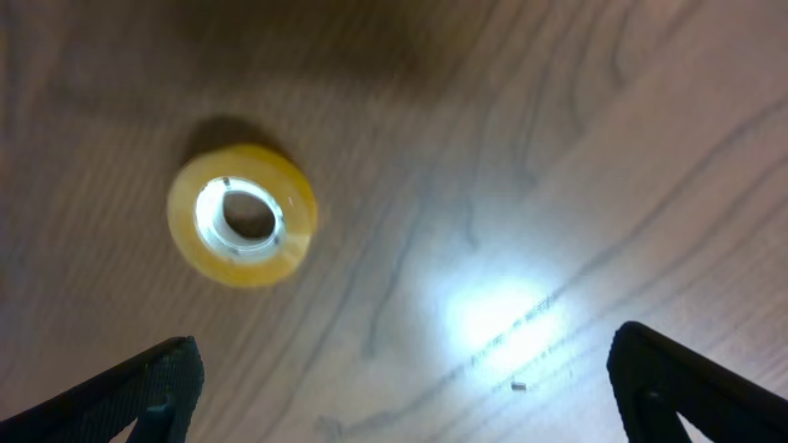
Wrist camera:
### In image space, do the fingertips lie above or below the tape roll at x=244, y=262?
The fingertips appear below the tape roll at x=244, y=262 in the image.

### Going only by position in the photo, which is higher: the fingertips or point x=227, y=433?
In the photo, the fingertips appear higher than point x=227, y=433.

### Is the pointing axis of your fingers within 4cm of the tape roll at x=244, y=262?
no

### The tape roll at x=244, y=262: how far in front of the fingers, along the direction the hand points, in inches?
Around 2.6in forward.

